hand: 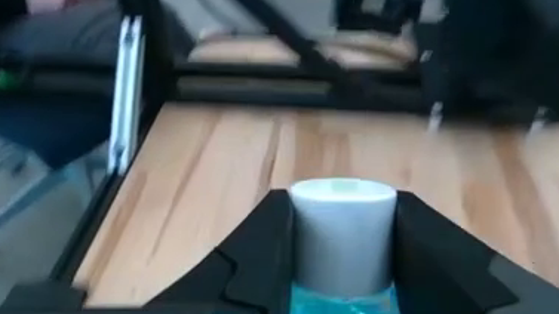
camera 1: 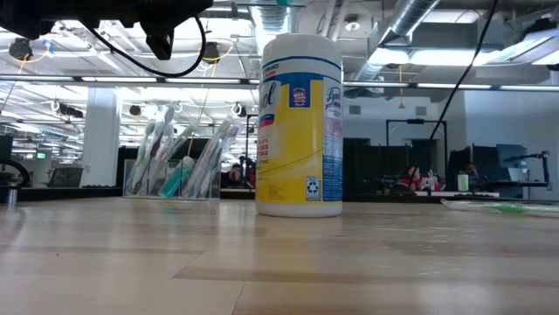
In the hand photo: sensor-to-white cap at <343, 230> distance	3.5 inches
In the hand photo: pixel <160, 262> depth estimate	15.8 inches
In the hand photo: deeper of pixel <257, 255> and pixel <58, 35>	pixel <58, 35>
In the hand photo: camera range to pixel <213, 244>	16.3 inches
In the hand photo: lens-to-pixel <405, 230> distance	3.4 inches
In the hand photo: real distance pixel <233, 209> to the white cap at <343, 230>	14.1 inches
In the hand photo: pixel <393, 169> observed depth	18.5 inches
